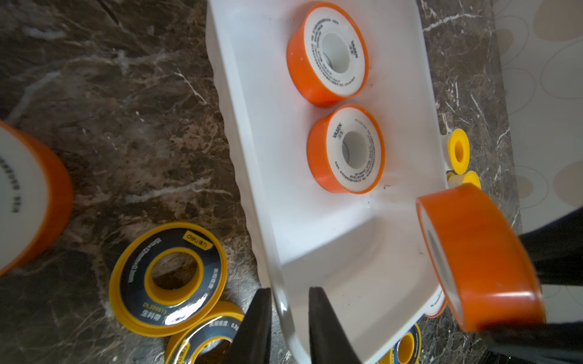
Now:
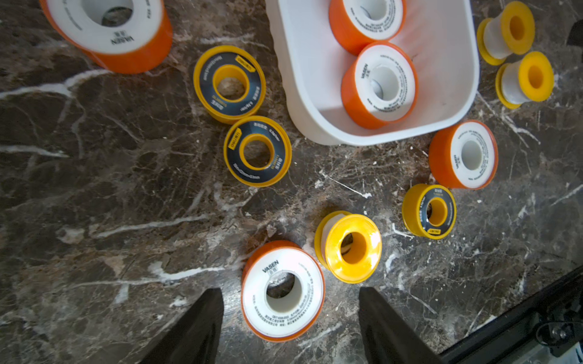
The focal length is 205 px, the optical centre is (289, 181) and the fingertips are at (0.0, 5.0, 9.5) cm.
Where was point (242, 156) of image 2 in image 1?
out of view
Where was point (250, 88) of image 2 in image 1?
[205, 273]
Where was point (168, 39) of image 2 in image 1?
[66, 208]
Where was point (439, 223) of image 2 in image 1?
[408, 360]
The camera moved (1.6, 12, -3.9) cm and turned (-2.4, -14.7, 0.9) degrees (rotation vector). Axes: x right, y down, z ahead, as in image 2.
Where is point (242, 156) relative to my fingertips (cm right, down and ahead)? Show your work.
Match in image 1: out of view, so can't triangulate
Depth ≈ 16.9 cm
Right of the camera = (x − centre x) × depth ÷ focal length = (242 − 289) × 16.9 ÷ 205 = -3.9 cm
Down from the camera = (y − centre y) × depth ÷ focal length = (156 − 181) × 16.9 ÷ 205 = -2.1 cm
Offset = (right, down, depth) − fingertips = (-3.9, -2.1, 16.9) − (0.0, 5.0, 9.5) = (-3.9, -7.1, 7.4) cm
Between the fingers? no
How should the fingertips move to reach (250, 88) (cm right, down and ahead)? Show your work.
Match in image 1: (205, 273)
Lens distortion: small
With the camera's turn undone = (205, 273) rotated by (2.4, 14.7, -0.9) degrees = (264, 258)
Parallax in y = 258 − 88 = 170 px
Pixels from centre = 258 − 181 = 77 px
Depth = (focal length × move down − pixels from centre × move ahead) ÷ parallax = (205 × 12 − 77 × (-3.9)) ÷ 170 = (2460 − (-300.3)) ÷ 170 = 2760.3 ÷ 170 = 16.2 cm
Right of the camera ≈ -3.0 cm
Down from the camera ≈ -6.9 cm
Offset = (right, down, depth) − fingertips = (-3.0, -6.9, 16.2) − (0.0, 5.0, 9.5) = (-3.0, -11.9, 6.7) cm
Between the fingers? no
